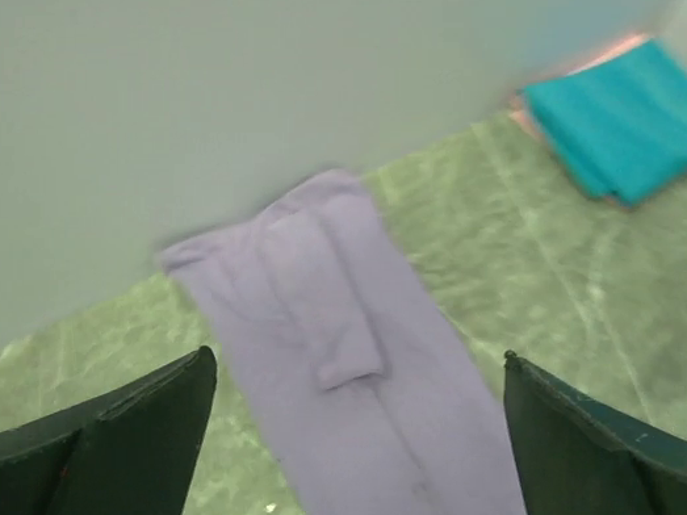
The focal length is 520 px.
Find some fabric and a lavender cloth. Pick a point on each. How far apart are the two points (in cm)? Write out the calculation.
Fabric: at (629, 124), depth ≈ 64.2 cm
Lavender cloth: at (381, 419), depth ≈ 49.1 cm
Difference across the image ≈ 46.0 cm
Depth difference = 64.2 - 49.1 = 15.1 cm
Distance = √(difference across the image² + depth difference²) = √(46.0² + 15.1²) = 48.4 cm
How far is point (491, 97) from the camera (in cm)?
64.8
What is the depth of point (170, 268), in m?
0.532
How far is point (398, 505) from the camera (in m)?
0.458
